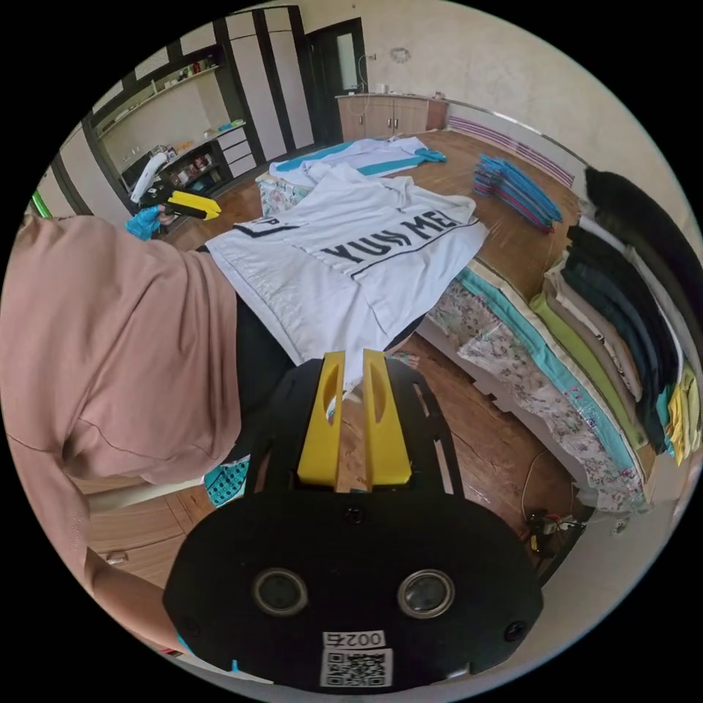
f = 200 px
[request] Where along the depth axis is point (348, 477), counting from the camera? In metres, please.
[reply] 0.948 metres
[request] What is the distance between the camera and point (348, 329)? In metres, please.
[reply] 0.351 metres
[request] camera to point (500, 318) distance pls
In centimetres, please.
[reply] 53.0 centimetres
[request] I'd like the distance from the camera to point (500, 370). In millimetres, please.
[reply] 693 millimetres
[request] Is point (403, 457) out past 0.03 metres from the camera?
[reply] yep
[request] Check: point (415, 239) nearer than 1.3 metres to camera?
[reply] yep
